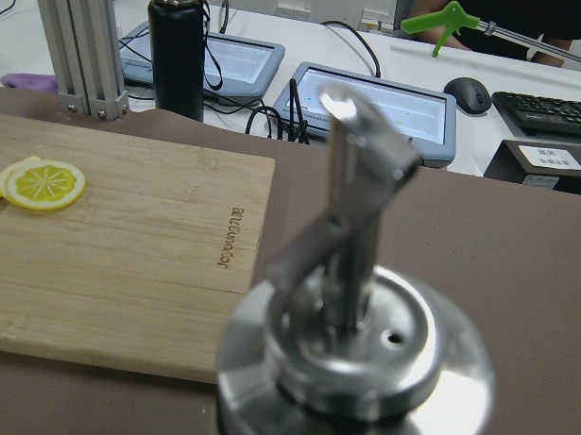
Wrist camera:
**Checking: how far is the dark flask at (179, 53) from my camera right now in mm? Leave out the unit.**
578

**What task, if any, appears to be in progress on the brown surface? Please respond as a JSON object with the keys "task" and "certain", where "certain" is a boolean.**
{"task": "possibly handling lemon slices on a wooden board", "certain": false}

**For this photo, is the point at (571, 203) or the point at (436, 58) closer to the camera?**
point at (571, 203)

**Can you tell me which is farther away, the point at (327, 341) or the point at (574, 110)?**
point at (574, 110)

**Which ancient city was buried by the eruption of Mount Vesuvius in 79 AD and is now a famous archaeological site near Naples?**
The city was Pompeii.

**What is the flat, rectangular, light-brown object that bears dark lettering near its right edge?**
It is a wooden cutting board.

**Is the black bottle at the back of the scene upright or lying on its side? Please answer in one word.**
Upright

